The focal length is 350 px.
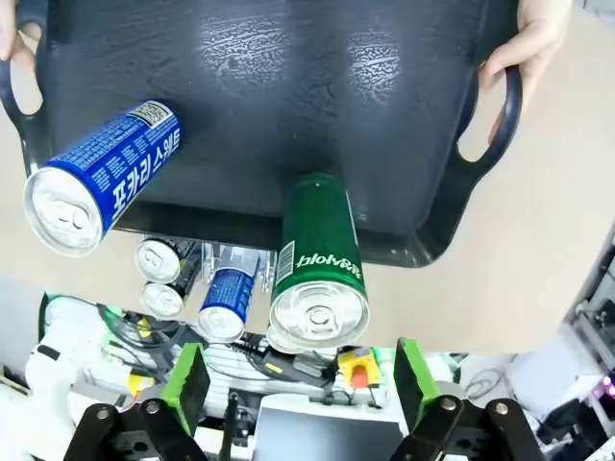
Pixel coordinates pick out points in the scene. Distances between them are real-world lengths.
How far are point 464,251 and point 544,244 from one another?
14.4 centimetres

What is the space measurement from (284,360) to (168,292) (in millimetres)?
449

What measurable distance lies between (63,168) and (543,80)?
497 millimetres

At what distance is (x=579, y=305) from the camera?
1.64 meters

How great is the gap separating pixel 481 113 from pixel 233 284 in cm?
35.8

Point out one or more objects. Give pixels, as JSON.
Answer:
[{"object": "black plastic tray", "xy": [289, 58]}]

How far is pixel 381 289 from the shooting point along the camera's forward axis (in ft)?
1.65

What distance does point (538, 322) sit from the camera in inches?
21.17

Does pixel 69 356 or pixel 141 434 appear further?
pixel 69 356

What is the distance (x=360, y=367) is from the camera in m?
0.69

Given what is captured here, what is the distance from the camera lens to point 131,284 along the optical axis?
0.51m

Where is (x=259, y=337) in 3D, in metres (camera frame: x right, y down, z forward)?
(-0.105, 0.214, 0.737)

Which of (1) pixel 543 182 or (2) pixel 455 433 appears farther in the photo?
(1) pixel 543 182

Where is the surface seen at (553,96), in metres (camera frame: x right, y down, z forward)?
(0.321, -0.187, 0.351)

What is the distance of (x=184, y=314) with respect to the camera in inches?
21.19

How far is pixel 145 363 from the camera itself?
783 mm

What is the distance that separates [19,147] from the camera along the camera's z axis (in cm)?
39.8

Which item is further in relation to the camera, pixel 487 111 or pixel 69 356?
pixel 69 356
